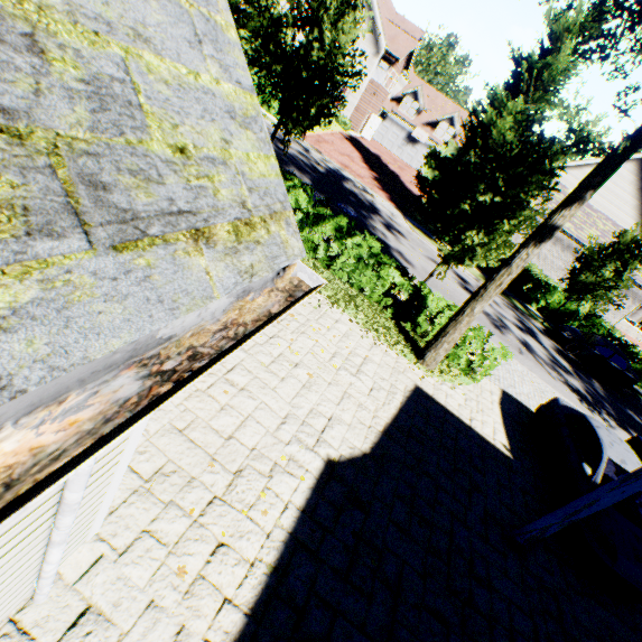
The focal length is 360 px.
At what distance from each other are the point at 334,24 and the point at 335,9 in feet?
1.87

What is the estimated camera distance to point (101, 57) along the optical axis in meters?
1.21

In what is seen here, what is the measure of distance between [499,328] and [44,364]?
18.4 m

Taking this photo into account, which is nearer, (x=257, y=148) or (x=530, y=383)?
(x=257, y=148)

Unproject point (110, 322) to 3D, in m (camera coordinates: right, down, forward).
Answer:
(-0.63, 0.00, 1.06)

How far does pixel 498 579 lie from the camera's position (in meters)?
5.72

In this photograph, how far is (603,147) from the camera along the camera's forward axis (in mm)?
59311

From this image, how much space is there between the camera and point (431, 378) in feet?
31.9

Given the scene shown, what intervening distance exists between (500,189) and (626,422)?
13.5 metres

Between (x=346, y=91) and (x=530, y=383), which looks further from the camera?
(x=346, y=91)

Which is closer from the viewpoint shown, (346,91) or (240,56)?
(240,56)

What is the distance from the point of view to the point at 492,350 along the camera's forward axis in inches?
417

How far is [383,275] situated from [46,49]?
33.2 ft

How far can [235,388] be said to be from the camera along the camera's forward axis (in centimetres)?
584

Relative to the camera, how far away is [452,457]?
24.7 ft

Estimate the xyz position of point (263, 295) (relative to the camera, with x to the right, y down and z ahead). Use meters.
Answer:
(-0.34, -0.15, 2.11)

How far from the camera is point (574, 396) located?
15.3 m

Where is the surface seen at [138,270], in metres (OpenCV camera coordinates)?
(-0.60, -0.16, 1.18)

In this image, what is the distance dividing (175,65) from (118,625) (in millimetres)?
4260

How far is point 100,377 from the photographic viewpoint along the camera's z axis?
116 centimetres

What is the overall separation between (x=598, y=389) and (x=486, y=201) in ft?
44.5

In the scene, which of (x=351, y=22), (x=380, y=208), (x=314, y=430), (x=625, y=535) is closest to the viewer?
(x=314, y=430)

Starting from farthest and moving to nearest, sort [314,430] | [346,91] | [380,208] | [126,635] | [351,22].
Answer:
[346,91] > [380,208] > [351,22] > [314,430] > [126,635]
